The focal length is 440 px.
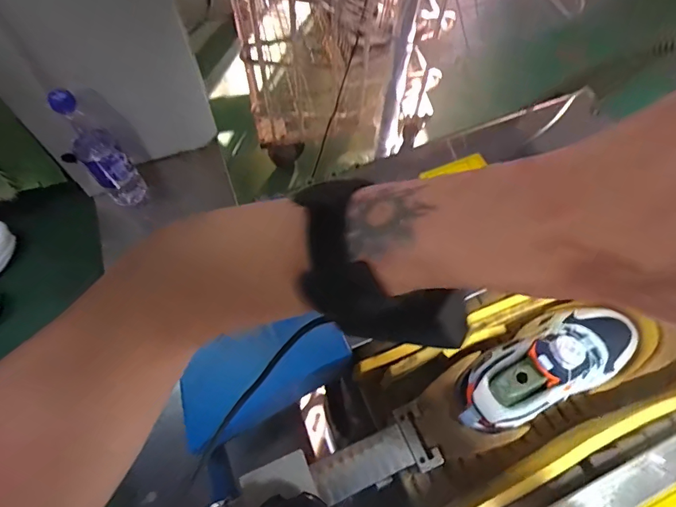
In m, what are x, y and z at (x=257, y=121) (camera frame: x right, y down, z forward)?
(-0.242, -0.400, 1.325)

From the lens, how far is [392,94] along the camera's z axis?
43.89 inches

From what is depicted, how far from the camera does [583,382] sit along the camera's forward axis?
0.427m

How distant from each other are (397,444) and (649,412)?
0.784ft

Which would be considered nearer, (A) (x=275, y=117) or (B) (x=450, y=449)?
(B) (x=450, y=449)

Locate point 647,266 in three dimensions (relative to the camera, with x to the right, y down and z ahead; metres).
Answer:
(0.093, 0.004, 0.132)

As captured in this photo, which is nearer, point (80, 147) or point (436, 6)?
point (80, 147)

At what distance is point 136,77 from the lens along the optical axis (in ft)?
2.248

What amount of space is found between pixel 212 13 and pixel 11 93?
4.822 ft

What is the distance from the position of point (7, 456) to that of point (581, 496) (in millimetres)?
400

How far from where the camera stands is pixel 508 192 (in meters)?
0.165

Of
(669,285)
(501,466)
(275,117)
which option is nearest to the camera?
(669,285)

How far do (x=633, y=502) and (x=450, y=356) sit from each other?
0.189m

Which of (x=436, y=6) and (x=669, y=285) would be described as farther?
(x=436, y=6)

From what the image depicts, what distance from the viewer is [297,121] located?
1.359 metres

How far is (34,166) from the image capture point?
2.429 feet

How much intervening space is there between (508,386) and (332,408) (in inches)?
10.18

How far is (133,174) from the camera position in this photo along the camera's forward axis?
69.2 centimetres

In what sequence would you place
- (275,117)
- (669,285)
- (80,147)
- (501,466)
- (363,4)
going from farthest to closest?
(275,117), (363,4), (80,147), (501,466), (669,285)

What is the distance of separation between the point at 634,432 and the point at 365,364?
253mm

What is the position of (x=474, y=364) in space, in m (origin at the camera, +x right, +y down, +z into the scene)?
(0.140, 0.113, 0.447)

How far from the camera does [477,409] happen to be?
39.9 cm

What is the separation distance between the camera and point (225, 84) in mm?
1693
